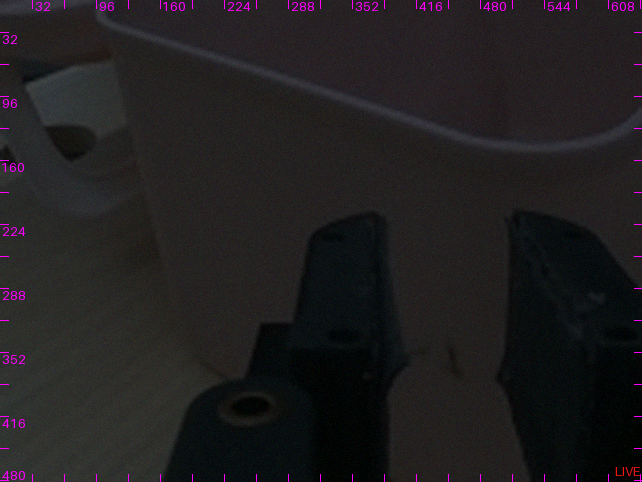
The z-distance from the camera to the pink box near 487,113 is 39.8 cm.
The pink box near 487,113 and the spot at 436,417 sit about 22.8 cm from each other.
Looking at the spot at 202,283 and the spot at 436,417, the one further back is the spot at 202,283.
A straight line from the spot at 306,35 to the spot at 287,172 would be 11.8 cm long.
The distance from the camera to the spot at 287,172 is 19.5 cm.
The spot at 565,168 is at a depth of 14.8 cm.
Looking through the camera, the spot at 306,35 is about 29.8 cm away.
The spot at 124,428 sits 27.0 cm from the camera.
